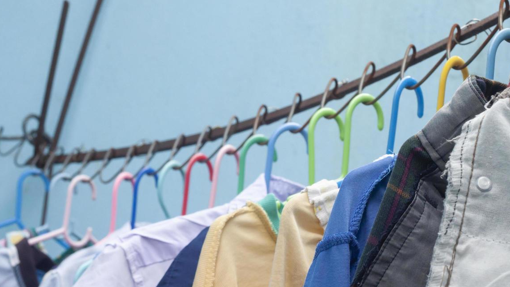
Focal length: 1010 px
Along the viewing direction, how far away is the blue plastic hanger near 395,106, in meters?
0.925 m
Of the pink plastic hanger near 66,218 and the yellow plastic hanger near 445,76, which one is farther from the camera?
the pink plastic hanger
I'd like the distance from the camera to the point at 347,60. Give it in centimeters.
163.4 cm
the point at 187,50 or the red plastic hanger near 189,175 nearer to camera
the red plastic hanger near 189,175
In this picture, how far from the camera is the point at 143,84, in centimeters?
184.8 cm
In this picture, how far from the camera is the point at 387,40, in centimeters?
159.4 cm
